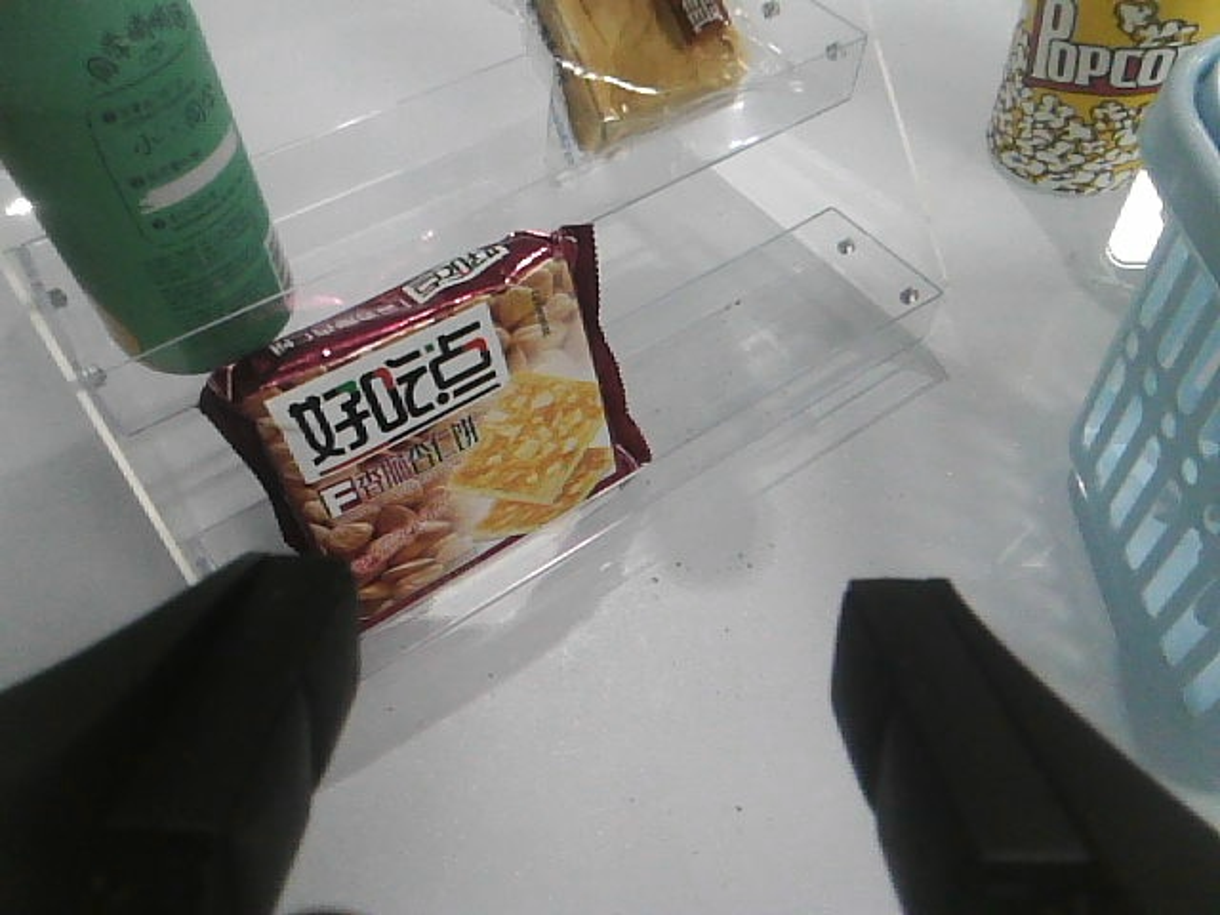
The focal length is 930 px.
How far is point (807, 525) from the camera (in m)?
0.412
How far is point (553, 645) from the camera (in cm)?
37.8
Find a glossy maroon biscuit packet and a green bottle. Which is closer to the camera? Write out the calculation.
Glossy maroon biscuit packet: pixel (429, 424), depth ≈ 32.9 cm
Green bottle: pixel (121, 142), depth ≈ 26.0 cm
Comparison: 26.0 < 32.9
Answer: green bottle
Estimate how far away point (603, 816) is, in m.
0.339
